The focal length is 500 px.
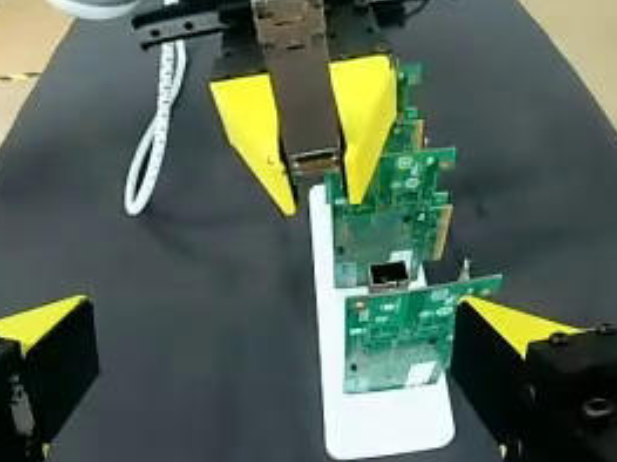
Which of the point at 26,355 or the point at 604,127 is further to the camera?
the point at 604,127

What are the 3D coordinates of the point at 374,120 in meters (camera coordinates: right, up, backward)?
(0.018, 0.030, -0.133)

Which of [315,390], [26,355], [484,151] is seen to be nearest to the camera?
[26,355]

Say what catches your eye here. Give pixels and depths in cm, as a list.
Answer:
- module (306, 90): 10.8 cm
- metal port cage (388, 273): 19.2 cm

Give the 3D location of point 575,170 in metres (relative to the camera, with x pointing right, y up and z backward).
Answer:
(0.245, 0.046, -0.407)

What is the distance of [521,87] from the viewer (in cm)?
48.4

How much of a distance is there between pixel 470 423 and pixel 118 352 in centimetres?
24.6

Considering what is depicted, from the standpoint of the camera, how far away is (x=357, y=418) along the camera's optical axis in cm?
29.9

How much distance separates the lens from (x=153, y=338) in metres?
0.348

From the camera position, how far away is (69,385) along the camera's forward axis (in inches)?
3.59

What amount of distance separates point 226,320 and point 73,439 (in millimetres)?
144

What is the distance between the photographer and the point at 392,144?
32.5cm

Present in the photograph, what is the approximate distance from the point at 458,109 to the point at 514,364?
0.434 m

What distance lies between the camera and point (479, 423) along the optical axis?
28.9cm

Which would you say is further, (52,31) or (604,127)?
(52,31)

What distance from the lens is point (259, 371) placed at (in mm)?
329

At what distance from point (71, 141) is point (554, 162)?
0.497 metres

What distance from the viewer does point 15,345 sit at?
71mm
